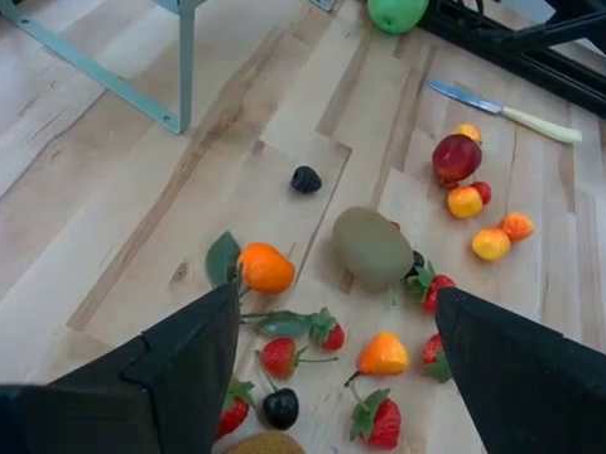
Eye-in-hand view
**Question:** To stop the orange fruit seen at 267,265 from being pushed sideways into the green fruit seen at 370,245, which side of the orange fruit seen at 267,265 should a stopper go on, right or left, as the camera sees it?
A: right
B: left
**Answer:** A

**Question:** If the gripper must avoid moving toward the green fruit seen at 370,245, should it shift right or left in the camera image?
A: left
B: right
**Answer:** A

